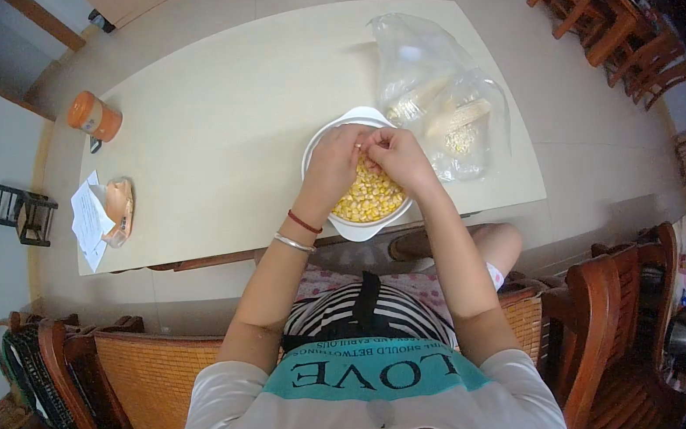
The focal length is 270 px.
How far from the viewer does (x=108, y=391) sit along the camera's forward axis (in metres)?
0.570

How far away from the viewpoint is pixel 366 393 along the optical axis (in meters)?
0.223

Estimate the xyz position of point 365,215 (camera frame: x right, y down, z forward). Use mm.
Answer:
(34, 1, 395)

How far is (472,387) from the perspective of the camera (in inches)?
7.94

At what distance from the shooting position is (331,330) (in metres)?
0.348

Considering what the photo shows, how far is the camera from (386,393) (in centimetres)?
22.3

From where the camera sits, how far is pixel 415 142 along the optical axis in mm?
337

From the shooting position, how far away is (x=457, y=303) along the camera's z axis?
336 millimetres

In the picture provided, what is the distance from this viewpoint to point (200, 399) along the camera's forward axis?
19.2 centimetres

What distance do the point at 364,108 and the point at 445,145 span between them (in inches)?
7.09

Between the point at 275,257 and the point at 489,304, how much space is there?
12.05 inches

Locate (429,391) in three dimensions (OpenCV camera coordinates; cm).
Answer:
(9.1, 17.3, 21.5)

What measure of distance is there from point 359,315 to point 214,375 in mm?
203

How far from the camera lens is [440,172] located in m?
0.443

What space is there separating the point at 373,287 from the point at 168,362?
674 millimetres

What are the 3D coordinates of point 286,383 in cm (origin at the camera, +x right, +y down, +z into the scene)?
(-5.4, 17.2, 22.9)
